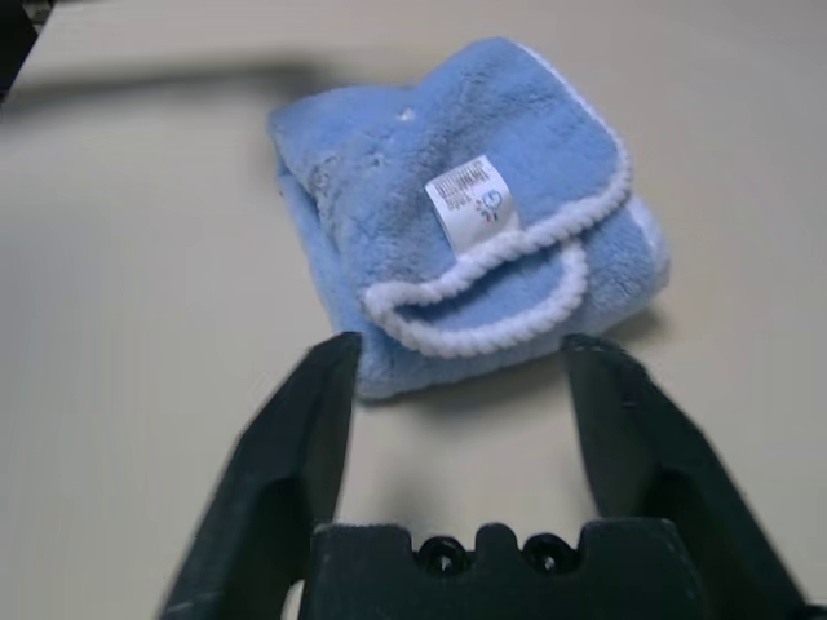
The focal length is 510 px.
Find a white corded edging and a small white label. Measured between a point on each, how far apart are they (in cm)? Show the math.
White corded edging: at (495, 337), depth ~ 15.5 cm
Small white label: at (468, 202), depth ~ 16.4 cm
Gap across the image ~ 4.4 cm
Depth gap = 16.4 - 15.5 = 0.9 cm
Total distance = sqrt(gap across the image**2 + depth gap**2) = sqrt(4.4**2 + 0.9**2) = 4.5 cm
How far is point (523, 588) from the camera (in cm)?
5.9
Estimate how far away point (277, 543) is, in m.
0.078
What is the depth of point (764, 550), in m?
0.065
